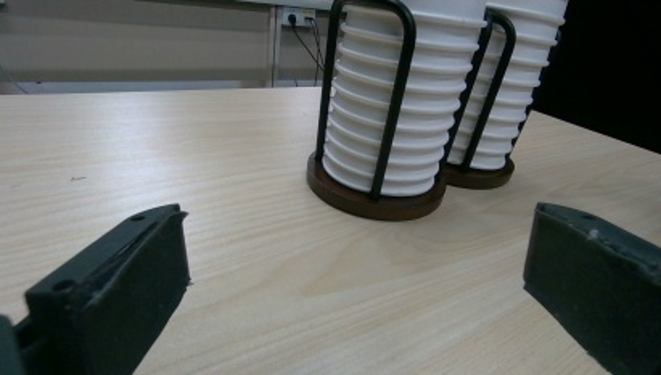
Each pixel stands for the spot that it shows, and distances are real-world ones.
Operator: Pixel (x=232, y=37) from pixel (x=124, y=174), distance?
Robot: Around 145.4 centimetres, point to point.
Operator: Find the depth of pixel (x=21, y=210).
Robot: Depth: 19.3 centimetres.
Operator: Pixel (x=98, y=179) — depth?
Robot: 22.9 centimetres or so.
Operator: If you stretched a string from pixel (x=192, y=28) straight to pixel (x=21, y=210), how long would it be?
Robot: ~143.2 centimetres
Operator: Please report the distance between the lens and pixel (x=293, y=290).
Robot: Pixel (x=293, y=290) sits about 17.1 centimetres away.
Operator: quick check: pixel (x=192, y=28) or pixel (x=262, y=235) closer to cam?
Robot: The closer one is pixel (x=262, y=235).
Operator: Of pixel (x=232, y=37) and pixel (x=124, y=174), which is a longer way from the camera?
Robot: It's pixel (x=232, y=37).
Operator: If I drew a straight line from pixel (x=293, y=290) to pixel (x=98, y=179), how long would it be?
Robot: My estimate is 15.8 centimetres.
